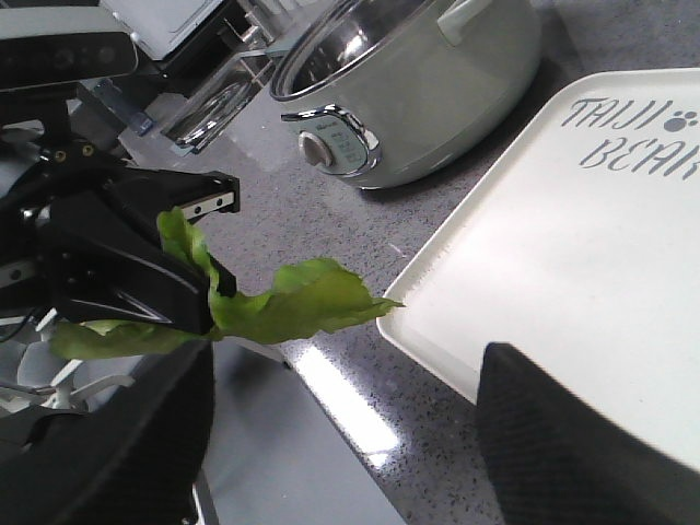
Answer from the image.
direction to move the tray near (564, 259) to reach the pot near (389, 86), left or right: left
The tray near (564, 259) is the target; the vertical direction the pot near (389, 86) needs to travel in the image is down.
